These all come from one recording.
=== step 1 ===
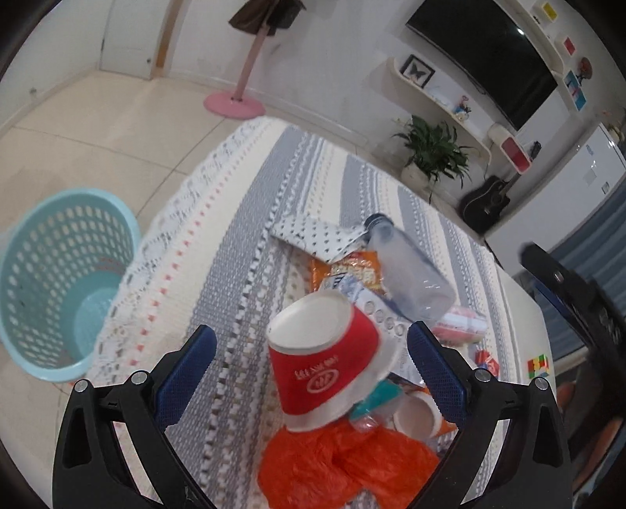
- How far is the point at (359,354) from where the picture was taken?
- Roughly 0.126 metres.
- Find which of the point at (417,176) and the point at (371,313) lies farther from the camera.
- The point at (417,176) sits farther back.
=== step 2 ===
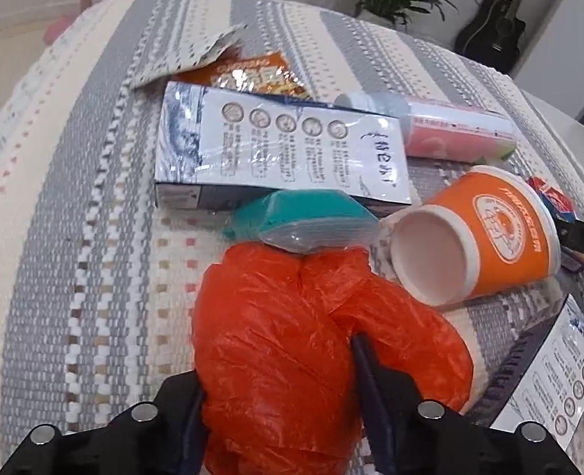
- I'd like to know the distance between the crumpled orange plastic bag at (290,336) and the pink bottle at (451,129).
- Just about 0.214 metres.
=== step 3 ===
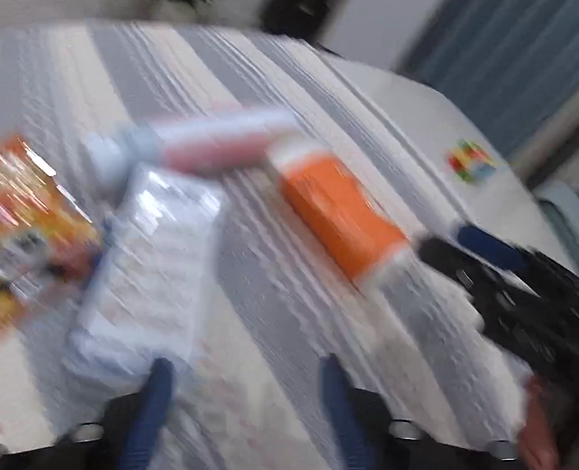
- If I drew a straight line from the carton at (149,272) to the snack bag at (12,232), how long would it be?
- 0.080 metres
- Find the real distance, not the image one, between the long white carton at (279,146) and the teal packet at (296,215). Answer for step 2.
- Somewhere around 0.049 metres.
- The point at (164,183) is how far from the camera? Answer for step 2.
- 0.142 metres.
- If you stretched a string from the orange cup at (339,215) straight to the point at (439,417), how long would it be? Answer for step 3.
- Roughly 0.161 metres.
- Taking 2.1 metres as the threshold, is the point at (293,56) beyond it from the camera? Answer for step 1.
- No
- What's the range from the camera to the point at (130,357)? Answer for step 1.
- The point at (130,357) sits about 0.127 metres away.
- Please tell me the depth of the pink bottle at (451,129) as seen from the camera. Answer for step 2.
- The depth is 0.239 metres.
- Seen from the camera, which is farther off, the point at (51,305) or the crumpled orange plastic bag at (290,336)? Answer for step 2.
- The point at (51,305).
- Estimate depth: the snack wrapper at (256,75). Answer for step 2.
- Roughly 0.210 metres from the viewpoint.
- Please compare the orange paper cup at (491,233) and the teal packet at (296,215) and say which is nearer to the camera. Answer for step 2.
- Pretty sure it's the teal packet.
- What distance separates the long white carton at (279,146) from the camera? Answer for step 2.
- It's about 0.167 metres away.
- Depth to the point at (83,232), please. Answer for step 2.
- Maybe 0.160 metres.
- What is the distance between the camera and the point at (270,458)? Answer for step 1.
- About 0.111 metres.
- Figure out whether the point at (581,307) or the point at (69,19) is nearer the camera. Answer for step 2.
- The point at (581,307), by the look of it.
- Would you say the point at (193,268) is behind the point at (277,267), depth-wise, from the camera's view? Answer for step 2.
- Yes
